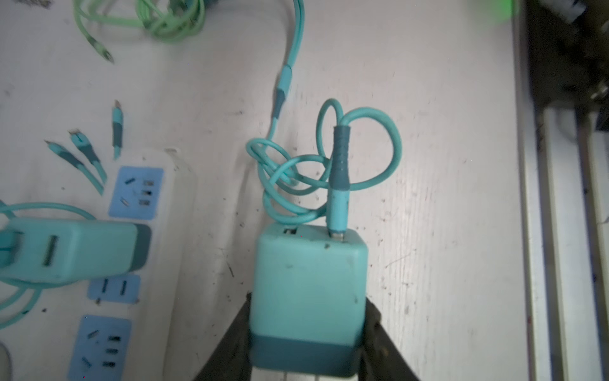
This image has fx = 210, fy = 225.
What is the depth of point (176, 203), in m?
0.151
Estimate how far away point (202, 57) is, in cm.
20.0
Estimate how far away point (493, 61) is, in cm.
18.4
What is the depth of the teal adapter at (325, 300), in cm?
7.2
